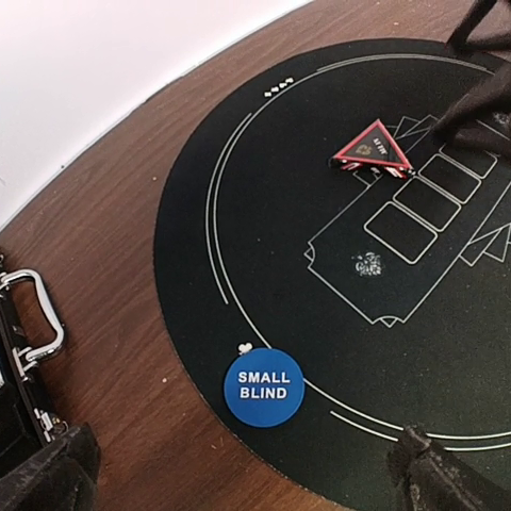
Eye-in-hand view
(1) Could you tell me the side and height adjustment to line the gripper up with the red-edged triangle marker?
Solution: right 10.4 centimetres, up 6.4 centimetres
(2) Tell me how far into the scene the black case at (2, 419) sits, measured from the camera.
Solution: 22.7 centimetres
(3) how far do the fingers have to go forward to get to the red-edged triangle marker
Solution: 21.8 centimetres
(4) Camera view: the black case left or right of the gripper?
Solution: left
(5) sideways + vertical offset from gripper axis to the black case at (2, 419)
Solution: left 19.4 centimetres, down 11.9 centimetres
